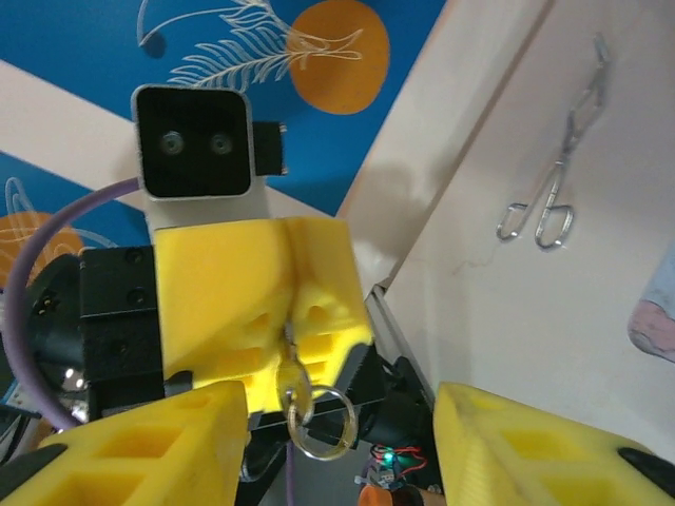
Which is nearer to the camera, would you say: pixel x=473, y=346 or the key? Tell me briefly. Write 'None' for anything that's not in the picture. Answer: The key is in front.
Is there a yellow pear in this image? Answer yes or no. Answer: no
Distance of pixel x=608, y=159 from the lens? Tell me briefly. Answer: I'd say 38 cm.
